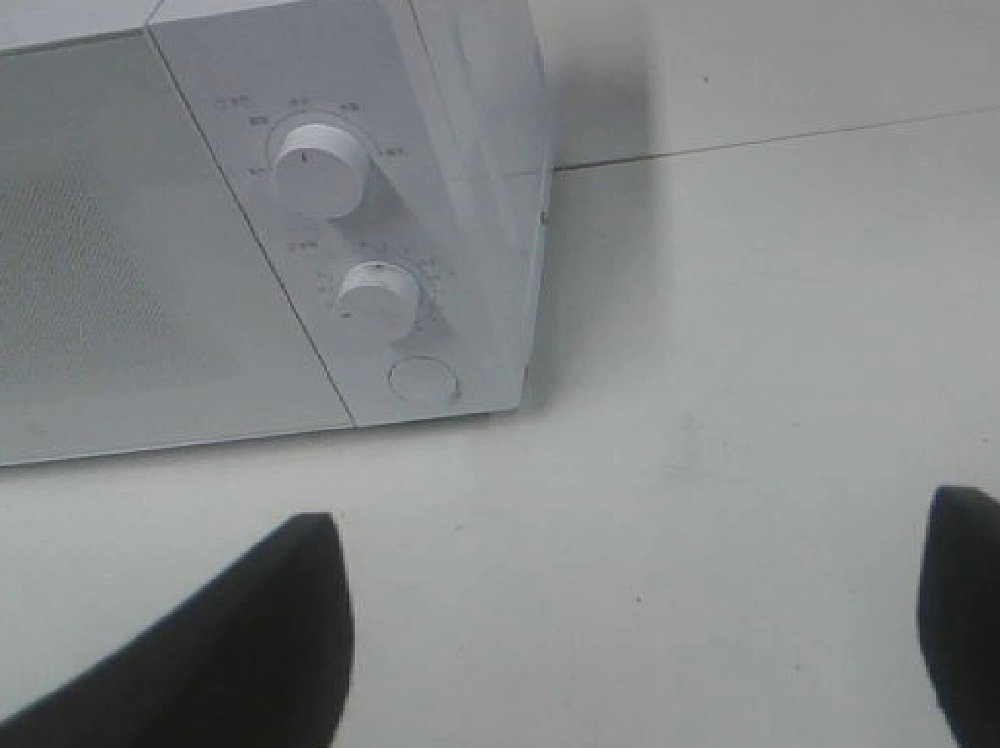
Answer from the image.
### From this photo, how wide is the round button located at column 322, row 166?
about 36 millimetres

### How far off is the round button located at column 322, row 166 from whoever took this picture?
about 391 millimetres

